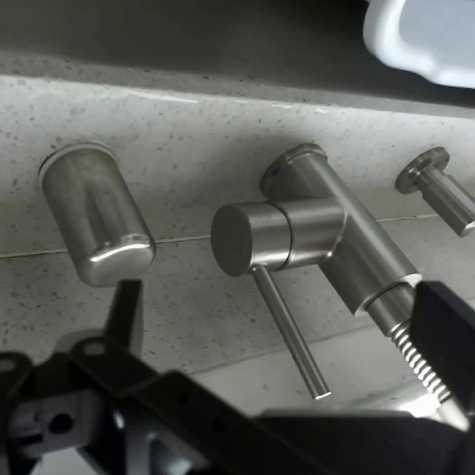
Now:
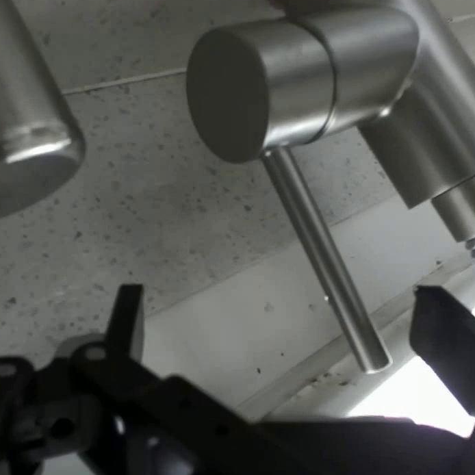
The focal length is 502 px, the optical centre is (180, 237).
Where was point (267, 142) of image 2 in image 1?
[252, 262]
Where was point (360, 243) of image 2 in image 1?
[338, 355]
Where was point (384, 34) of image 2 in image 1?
[322, 211]
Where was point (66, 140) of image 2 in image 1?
[147, 244]
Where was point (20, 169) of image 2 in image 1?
[125, 254]
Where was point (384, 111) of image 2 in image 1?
[329, 254]
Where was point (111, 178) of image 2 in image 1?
[164, 292]
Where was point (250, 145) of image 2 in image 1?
[244, 265]
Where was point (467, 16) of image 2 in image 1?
[427, 214]
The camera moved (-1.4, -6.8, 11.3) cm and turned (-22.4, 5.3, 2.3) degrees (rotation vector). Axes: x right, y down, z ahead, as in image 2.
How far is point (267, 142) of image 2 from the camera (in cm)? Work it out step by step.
Same point in image 1: (252, 262)
Lens distortion: small
With the camera's turn undone = (252, 262) rotated by (22.4, -5.3, -2.3) degrees = (204, 57)
Parallax in y = 57 - 142 = -85 px
Pixels from centre = 57 - 237 = -180 px
Depth = (focal length * move down - pixels from centre * move ahead) / parallax = (502 * (-6.8) - (-180) * 11.3) / (-85) = (-3413.6 - (-2034)) / (-85) = -1379.6 / (-85) = 16.2 cm
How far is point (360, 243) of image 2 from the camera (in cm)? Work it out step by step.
Same point in image 1: (338, 355)
Lens distortion: small
With the camera's turn undone = (338, 355) rotated by (22.4, -5.3, -2.3) degrees = (287, 150)
Parallax in y = 150 - 243 = -93 px
Pixels from centre = 150 - 237 = -87 px
Depth = (focal length * move down - pixels from centre * move ahead) / parallax = (502 * (-6.8) - (-87) * 11.3) / (-93) = (-3413.6 - (-983.1)) / (-93) = -2430.5 / (-93) = 26.1 cm
